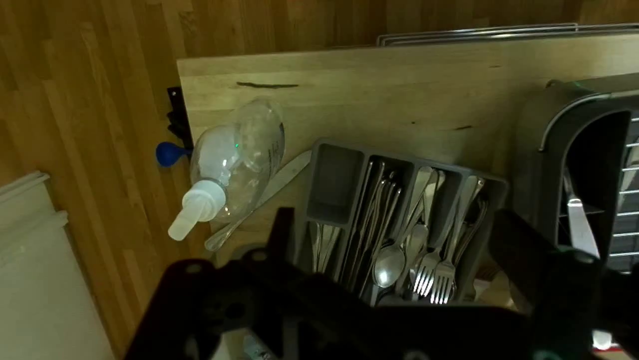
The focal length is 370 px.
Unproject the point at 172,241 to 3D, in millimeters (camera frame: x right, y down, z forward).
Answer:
(-691, 277, 1699)

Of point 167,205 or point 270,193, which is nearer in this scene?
point 270,193

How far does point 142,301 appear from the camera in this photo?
6.135ft

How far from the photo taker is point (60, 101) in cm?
149.6

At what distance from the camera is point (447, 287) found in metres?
0.539

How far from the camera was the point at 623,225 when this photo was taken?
0.468m

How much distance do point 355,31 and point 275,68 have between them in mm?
905

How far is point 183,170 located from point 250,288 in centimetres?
154.7

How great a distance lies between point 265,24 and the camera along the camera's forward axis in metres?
1.300

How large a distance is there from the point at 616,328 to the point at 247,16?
1384 mm

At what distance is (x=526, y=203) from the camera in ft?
1.342

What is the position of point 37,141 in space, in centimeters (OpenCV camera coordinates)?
(-122.6, -17.2, 158.1)

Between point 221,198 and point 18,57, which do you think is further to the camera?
point 18,57

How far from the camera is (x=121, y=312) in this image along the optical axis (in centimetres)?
191.9

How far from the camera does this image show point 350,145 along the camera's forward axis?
1.519ft

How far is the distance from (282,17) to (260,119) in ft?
3.317

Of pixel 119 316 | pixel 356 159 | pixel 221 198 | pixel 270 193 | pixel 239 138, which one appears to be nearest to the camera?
pixel 221 198

